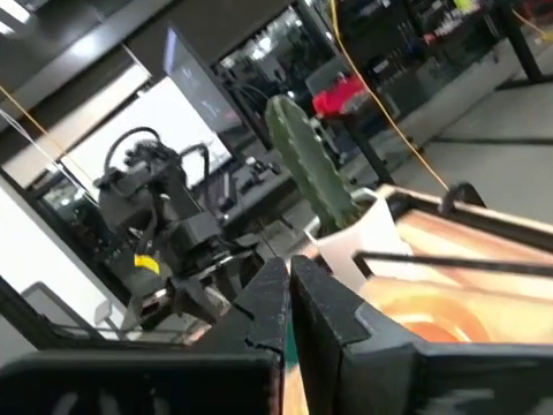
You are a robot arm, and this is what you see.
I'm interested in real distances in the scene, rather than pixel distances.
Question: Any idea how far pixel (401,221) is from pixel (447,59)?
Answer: 3446 mm

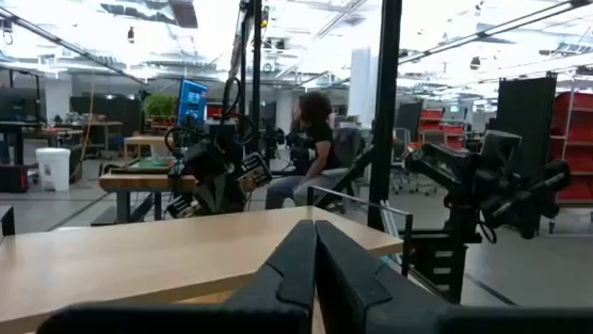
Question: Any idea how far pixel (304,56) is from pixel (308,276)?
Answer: 5296 mm

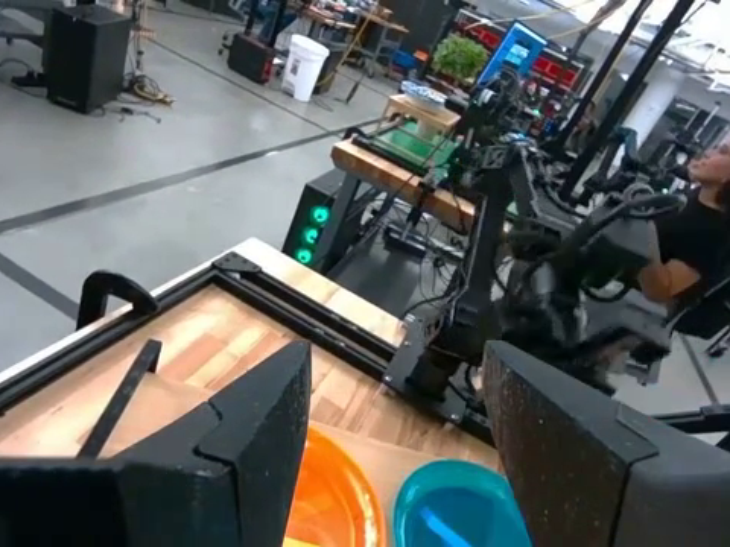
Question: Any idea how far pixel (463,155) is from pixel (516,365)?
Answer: 1738 mm

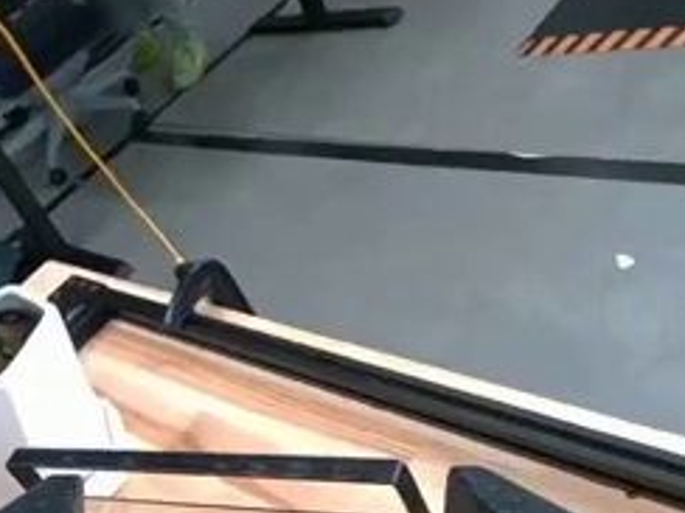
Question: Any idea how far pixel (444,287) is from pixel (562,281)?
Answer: 266 mm

